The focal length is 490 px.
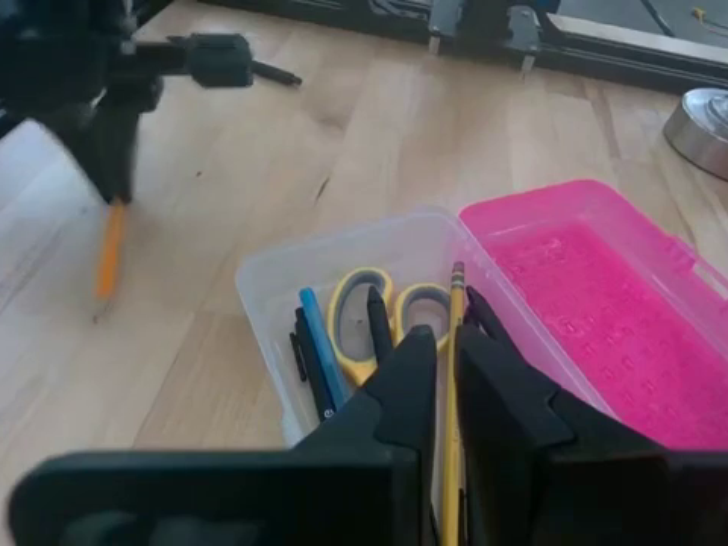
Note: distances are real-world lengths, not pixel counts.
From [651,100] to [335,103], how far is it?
35.5 centimetres

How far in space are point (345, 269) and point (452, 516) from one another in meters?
0.146

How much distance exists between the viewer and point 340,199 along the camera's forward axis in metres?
0.355

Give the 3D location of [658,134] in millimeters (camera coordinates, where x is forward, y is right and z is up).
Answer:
(473, 298, 140)

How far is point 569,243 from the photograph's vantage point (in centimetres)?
34.0

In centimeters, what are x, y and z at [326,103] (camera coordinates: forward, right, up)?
(44.4, -3.2, 15.1)

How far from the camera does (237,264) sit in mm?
304

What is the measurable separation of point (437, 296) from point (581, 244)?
0.425 feet

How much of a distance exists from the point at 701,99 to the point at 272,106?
0.412 m

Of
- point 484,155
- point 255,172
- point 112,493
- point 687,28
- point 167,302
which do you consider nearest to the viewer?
point 112,493

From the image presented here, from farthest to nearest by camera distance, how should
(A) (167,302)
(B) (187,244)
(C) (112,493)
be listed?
1. (B) (187,244)
2. (A) (167,302)
3. (C) (112,493)

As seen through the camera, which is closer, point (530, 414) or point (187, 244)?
point (530, 414)

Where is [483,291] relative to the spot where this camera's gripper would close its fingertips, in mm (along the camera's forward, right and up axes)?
(169, 49, 8)

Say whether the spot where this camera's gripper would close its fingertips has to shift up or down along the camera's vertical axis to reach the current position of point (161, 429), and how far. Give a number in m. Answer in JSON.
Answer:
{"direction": "down", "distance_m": 0.053}

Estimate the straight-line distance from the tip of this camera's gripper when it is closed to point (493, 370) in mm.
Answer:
27

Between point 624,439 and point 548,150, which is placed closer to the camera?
point 624,439

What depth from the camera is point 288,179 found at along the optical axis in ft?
1.199

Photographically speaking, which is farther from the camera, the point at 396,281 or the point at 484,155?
the point at 484,155

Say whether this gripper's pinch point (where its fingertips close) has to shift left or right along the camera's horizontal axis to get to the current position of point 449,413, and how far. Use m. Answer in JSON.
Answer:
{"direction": "right", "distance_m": 0.023}

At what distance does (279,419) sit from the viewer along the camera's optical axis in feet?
0.785

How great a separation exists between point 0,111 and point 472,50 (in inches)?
17.14

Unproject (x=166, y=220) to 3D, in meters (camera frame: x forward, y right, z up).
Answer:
(0.324, -0.125, 0.033)

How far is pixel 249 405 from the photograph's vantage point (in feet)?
0.798

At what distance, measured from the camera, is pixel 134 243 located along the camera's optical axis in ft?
1.011

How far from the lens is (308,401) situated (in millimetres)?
244

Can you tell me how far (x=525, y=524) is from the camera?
66mm
